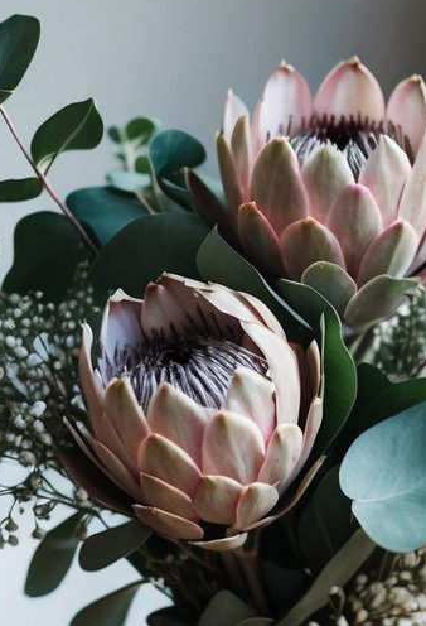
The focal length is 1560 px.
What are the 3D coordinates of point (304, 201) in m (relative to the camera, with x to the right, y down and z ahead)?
(0.04, -0.05, 0.64)

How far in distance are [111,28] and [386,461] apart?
2.37m

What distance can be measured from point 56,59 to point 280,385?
93.8 inches

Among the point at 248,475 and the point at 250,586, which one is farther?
the point at 250,586

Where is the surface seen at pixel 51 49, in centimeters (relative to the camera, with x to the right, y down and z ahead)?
(-29, -47, 291)

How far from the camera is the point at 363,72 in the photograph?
0.69m

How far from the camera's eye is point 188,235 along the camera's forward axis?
0.70 meters

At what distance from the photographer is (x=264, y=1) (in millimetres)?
2985

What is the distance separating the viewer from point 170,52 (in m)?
2.96

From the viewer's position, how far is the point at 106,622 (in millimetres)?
782

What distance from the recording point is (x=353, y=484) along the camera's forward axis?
0.63m

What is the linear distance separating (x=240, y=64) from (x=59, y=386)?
2.35 metres

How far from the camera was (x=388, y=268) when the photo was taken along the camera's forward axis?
65 cm

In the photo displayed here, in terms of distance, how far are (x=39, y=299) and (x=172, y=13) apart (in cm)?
226

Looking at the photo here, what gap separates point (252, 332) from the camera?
1.94 ft

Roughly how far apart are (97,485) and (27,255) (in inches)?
6.6

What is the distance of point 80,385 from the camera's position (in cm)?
67

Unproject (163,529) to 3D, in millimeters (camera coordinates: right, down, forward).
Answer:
(-20, 85, 614)

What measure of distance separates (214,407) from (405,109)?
18 centimetres
